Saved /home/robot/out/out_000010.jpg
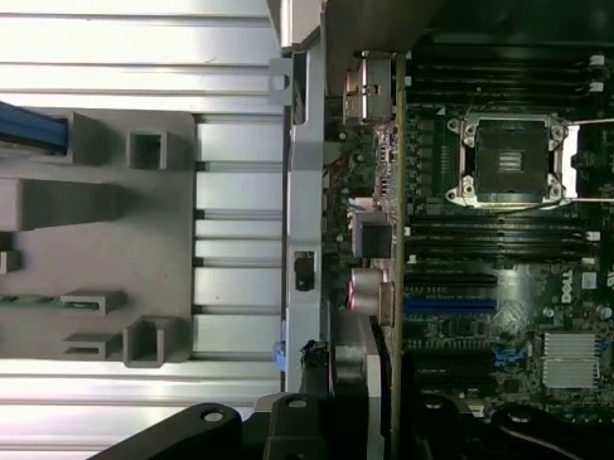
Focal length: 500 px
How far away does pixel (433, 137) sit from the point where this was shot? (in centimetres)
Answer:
38 centimeters
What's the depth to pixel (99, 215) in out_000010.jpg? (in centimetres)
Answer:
39 centimeters
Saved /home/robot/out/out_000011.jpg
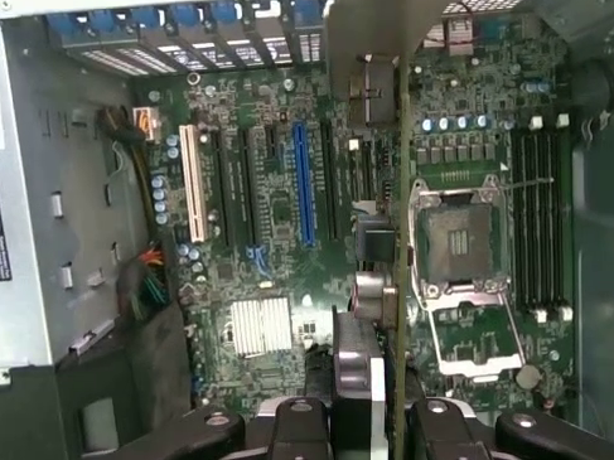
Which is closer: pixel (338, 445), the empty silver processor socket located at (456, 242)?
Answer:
pixel (338, 445)
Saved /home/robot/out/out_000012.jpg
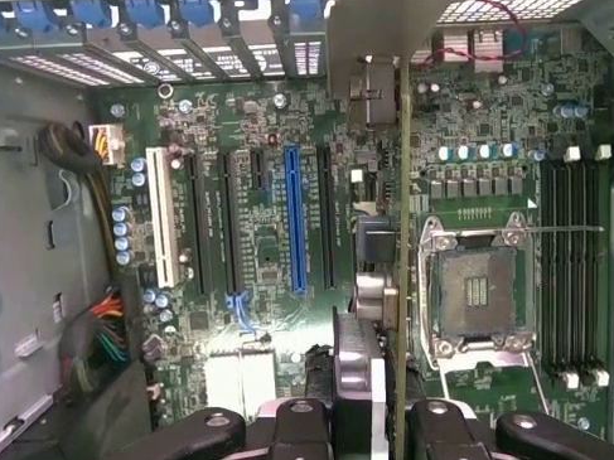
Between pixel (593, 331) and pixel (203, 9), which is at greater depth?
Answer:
pixel (593, 331)
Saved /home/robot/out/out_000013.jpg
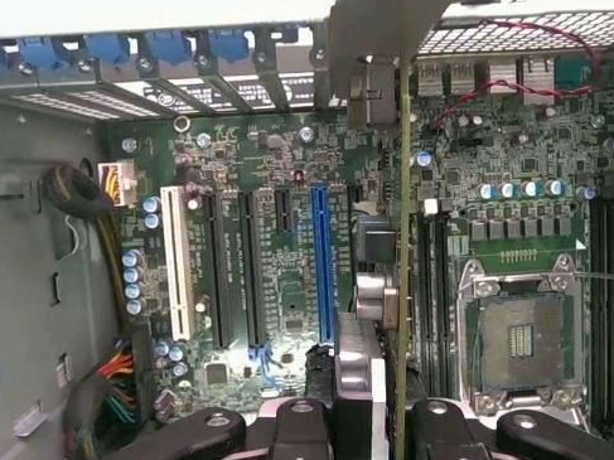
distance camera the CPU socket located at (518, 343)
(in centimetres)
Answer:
29 centimeters
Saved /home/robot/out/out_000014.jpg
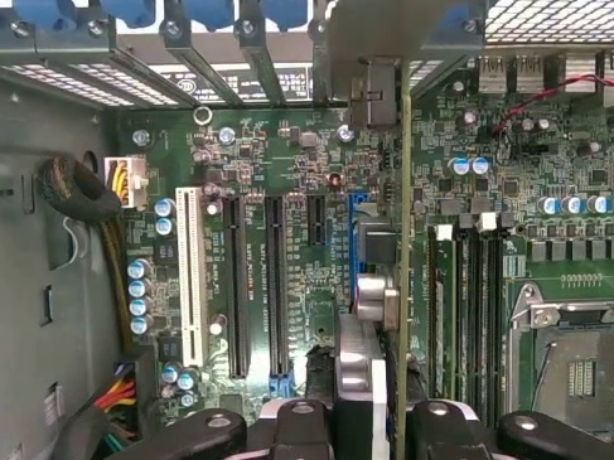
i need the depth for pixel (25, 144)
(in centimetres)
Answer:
18 centimeters
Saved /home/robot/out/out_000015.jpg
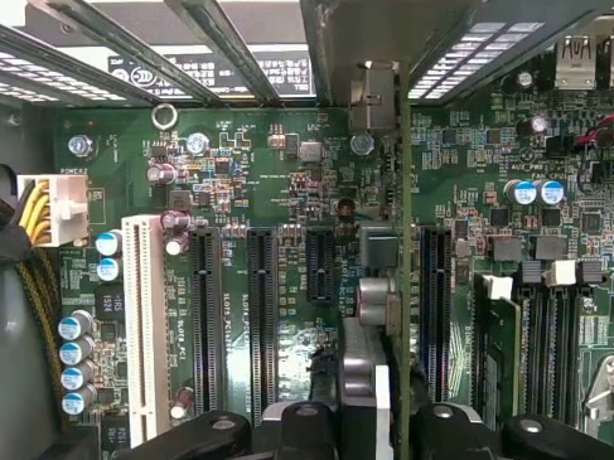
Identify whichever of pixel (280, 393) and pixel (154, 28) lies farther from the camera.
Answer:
pixel (280, 393)
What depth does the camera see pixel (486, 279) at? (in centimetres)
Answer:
16 centimeters
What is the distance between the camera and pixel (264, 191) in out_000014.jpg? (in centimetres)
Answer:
25 centimeters
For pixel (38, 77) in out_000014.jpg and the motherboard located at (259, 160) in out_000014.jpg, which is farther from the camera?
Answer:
the motherboard located at (259, 160) in out_000014.jpg
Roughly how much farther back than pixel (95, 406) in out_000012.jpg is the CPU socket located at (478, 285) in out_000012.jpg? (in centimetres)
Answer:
7 centimeters
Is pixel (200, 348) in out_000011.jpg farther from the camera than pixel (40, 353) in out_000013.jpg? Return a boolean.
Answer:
true
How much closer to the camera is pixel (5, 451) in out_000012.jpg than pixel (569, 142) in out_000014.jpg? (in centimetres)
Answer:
3 centimeters
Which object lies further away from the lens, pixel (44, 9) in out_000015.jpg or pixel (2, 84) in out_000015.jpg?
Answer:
pixel (2, 84) in out_000015.jpg
